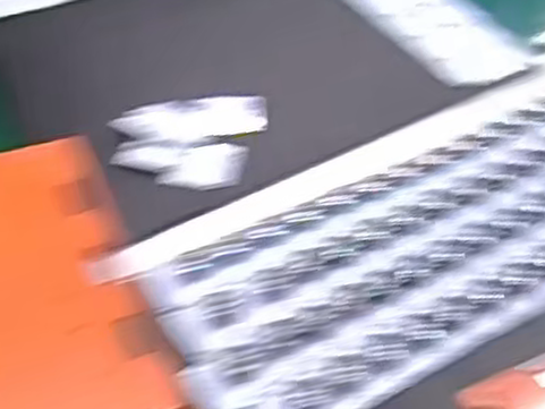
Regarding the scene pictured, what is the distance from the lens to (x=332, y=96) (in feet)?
2.736

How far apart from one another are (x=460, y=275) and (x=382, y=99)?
0.240 m

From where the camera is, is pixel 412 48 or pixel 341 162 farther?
pixel 412 48

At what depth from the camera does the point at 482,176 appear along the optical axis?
0.714 m

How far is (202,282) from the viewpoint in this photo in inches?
24.27

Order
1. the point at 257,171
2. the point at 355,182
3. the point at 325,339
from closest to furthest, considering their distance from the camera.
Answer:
1. the point at 325,339
2. the point at 355,182
3. the point at 257,171

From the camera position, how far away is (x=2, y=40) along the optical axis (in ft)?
2.745

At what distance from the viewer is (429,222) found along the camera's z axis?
0.678 meters

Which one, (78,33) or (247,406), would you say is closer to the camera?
(247,406)

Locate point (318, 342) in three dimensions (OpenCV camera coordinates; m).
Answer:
(0.032, 0.095, 0.599)

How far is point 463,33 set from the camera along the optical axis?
878mm

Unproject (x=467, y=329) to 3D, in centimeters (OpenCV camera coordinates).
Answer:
(13.8, 8.8, 61.4)

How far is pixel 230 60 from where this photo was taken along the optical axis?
0.850 metres

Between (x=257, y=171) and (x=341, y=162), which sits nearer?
(x=341, y=162)

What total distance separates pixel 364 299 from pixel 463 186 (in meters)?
0.149

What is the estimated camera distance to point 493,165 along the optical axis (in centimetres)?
72.2

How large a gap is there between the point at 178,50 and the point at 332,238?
300 mm

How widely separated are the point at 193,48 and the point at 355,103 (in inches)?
6.81

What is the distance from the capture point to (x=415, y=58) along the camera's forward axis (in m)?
0.837

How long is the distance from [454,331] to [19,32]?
513mm

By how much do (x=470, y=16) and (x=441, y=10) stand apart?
3.2 centimetres

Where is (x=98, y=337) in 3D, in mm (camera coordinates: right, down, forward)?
(-110, 83, 548)

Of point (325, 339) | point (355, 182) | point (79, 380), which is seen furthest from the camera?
point (355, 182)
